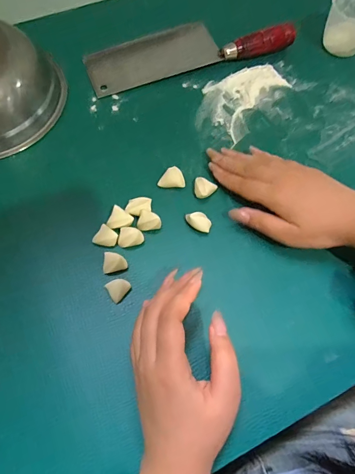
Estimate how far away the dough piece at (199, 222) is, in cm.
36.2
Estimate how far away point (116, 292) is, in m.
0.326
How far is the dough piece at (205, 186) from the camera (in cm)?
37.8
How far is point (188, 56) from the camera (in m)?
0.435
